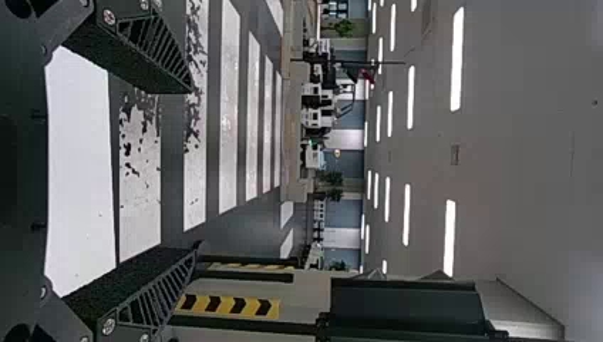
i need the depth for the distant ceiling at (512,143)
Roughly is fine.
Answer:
265 centimetres.
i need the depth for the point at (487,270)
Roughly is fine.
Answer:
301 centimetres.
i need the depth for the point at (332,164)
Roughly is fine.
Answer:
1338 centimetres.
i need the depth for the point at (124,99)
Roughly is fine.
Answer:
170 centimetres.
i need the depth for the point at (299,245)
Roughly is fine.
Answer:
1028 centimetres.
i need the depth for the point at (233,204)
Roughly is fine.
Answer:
361 centimetres.
